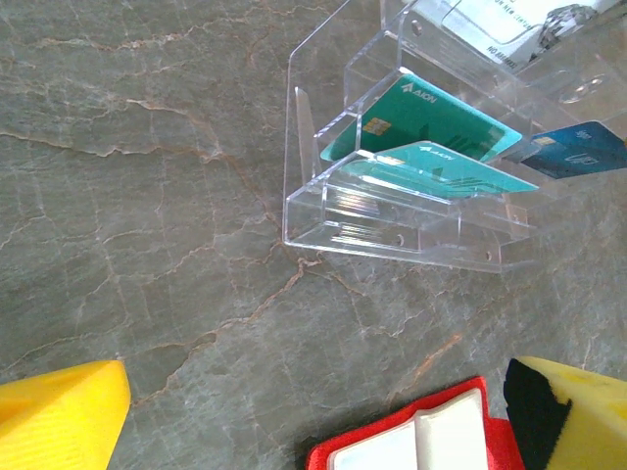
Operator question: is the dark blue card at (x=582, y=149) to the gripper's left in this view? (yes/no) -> no
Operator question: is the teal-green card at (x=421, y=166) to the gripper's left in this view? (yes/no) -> no
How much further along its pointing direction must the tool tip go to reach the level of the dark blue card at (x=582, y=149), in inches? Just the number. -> 5.8
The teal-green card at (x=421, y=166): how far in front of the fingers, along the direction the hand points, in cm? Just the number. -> 9.2
